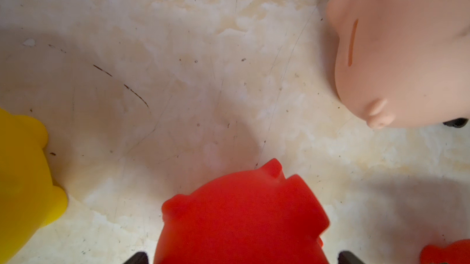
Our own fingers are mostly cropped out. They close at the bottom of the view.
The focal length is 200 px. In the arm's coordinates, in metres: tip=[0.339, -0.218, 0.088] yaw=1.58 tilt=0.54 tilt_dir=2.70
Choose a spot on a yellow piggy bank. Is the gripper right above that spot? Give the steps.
Yellow piggy bank: pixel (10, 199)
Where the gripper would land: (240, 262)
Offset right in the picture ≈ -0.104 m
Offset up in the picture ≈ 0.031 m
Picture right, in the arm's axes = (cos(yaw), sin(yaw)) = (cos(1.58), sin(1.58)) = (-0.009, 1.000)
Picture up, in the arm's axes = (-sin(yaw), cos(yaw)) = (-1.000, -0.009)
Move = offset right * picture right + offset up * picture up = -0.104 * (-0.009, 1.000) + 0.031 * (-1.000, -0.009) = (-0.030, -0.104) m
New position = tip + move = (0.339, -0.218) + (-0.030, -0.104) = (0.309, -0.322) m
Length of the move = sqrt((-0.030)^2 + (-0.104)^2) = 0.108 m
Lined up (within 0.02 m)? 0.108 >= 0.02, so no
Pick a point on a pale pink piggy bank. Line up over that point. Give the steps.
Pale pink piggy bank: pixel (427, 55)
Where the gripper would land: (240, 262)
Offset right in the picture ≈ 0.109 m
Offset up in the picture ≈ 0.102 m
Picture right, in the arm's axes = (cos(yaw), sin(yaw)) = (cos(1.58), sin(1.58)) = (-0.009, 1.000)
Picture up, in the arm's axes = (-sin(yaw), cos(yaw)) = (-1.000, -0.009)
Move = offset right * picture right + offset up * picture up = 0.109 * (-0.009, 1.000) + 0.102 * (-1.000, -0.009) = (-0.103, 0.108) m
New position = tip + move = (0.339, -0.218) + (-0.103, 0.108) = (0.236, -0.110) m
Length of the move = sqrt((-0.103)^2 + 0.108^2) = 0.149 m
Lined up to begin with (within 0.02 m)? 0.149 >= 0.02, so no
